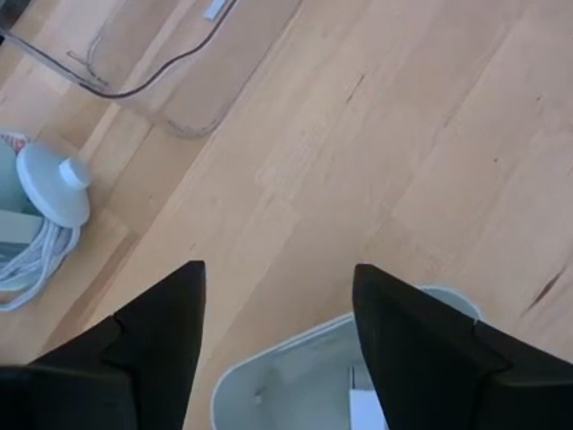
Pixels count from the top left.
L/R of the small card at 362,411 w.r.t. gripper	Right
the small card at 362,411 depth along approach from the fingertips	72 millimetres
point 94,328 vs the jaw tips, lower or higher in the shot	Lower
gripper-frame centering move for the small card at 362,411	52 millimetres to the right, then 114 millimetres down
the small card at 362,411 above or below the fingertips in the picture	Below
